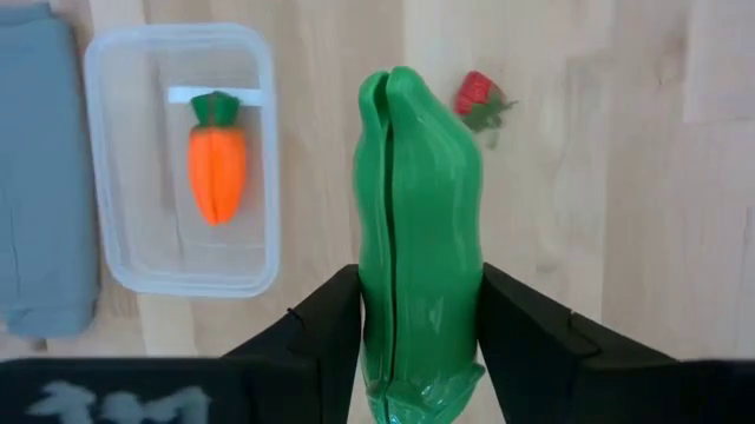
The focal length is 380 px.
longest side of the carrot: 9cm
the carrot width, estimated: 4cm
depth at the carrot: 26cm
